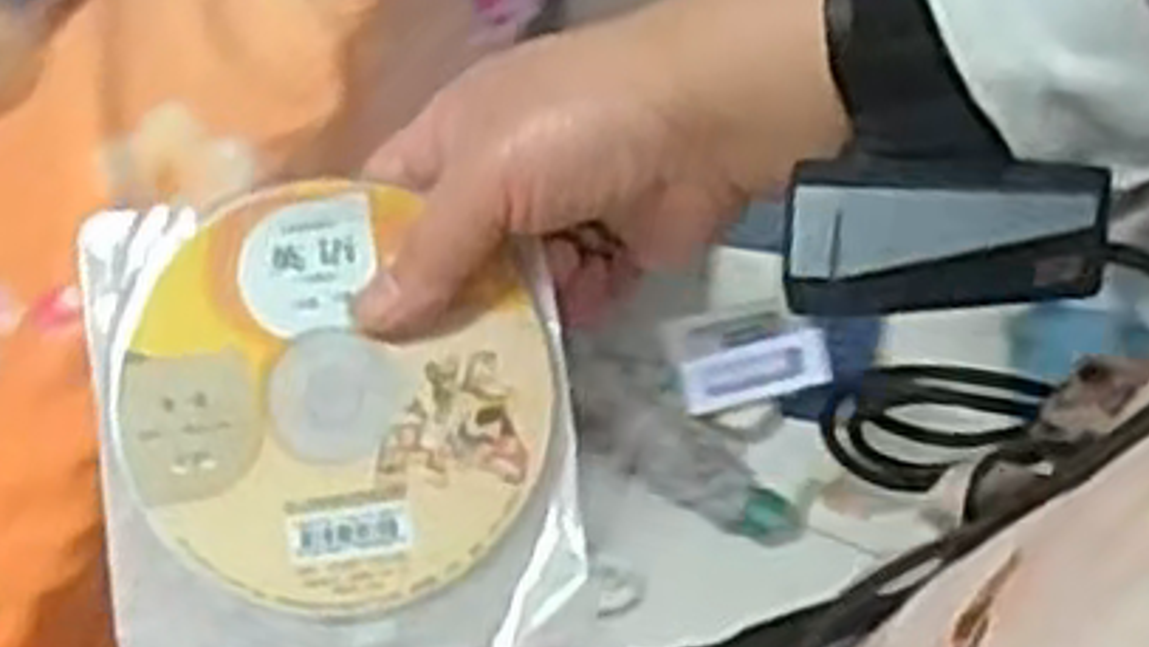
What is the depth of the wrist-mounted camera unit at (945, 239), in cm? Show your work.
Endpoints: (781, 239), (1109, 239)
Physical size ~ 7.4 cm
Size in pixels = 1109 - 781 = 328 px
Focal length ~ 1820 px
Depth = focal length * physical size / size in pixels = 1820 * 7.4 / 328 = 41.1 cm
